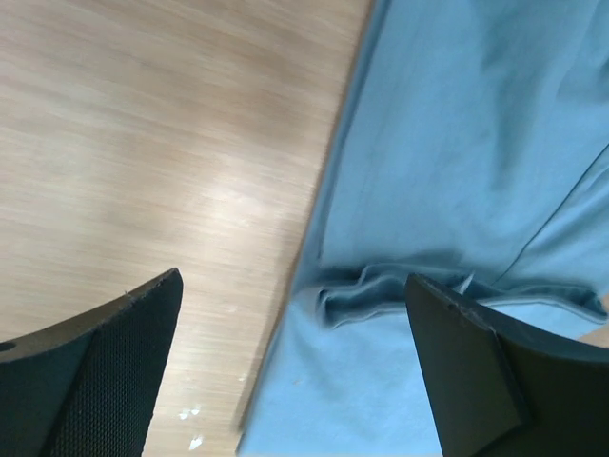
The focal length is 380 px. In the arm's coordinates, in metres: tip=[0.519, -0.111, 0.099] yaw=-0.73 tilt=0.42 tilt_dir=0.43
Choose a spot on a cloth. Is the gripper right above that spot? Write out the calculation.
Cloth: at (466, 178)
Going straight down, the gripper lands at: (274, 199)
Error right in the picture ≈ 0.119 m
Error up in the picture ≈ 0.008 m
Picture right, in the arm's axes = (cos(yaw), sin(yaw)) = (cos(-0.73), sin(-0.73)) = (0.745, -0.667)
Picture up, in the arm's axes = (-sin(yaw), cos(yaw)) = (0.667, 0.745)
Move = error right × picture right + error up × picture up = 0.119 × (0.745, -0.667) + 0.008 × (0.667, 0.745) = (0.094, -0.073) m
New position = tip + move = (0.519, -0.111) + (0.094, -0.073) = (0.613, -0.184) m
Length of the move = √(0.094² + (-0.073)²) = 0.119 m
Lined up (within 0.02 m)? 0.119 ≥ 0.02, so no
